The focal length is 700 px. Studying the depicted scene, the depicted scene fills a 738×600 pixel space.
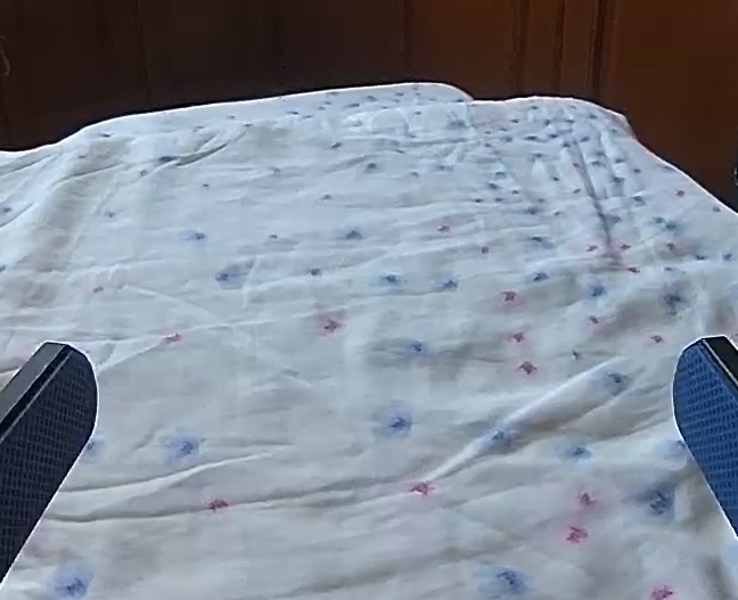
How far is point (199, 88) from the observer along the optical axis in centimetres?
160.4

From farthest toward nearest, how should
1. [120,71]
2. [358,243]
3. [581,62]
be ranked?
[120,71] → [581,62] → [358,243]

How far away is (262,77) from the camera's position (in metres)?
1.68

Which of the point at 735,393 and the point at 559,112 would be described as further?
the point at 559,112

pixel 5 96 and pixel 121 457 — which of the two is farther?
pixel 5 96

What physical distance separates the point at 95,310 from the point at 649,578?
25.7 centimetres

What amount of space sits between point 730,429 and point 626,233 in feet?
0.92

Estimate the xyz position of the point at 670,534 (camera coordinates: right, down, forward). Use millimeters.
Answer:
(95, 80, 206)

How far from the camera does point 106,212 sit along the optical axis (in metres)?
0.39

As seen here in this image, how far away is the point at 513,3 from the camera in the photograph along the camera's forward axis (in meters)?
0.97

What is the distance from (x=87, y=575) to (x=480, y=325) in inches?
7.41

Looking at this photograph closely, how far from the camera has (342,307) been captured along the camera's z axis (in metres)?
0.32

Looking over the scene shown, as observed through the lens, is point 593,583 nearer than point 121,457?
Yes

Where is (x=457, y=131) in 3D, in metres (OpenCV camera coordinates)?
(0.060, -0.113, 0.463)

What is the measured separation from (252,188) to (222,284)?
95mm

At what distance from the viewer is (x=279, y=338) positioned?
0.30 metres

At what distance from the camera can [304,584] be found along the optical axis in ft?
0.67

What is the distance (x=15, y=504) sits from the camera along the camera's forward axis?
0.287 feet

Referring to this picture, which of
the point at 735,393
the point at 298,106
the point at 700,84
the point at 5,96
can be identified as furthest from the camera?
the point at 5,96

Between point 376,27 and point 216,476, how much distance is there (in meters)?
1.22

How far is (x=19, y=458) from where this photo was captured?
90 mm

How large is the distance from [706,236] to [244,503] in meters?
0.27

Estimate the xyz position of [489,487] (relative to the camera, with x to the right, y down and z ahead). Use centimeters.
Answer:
(4.0, 6.5, 23.3)
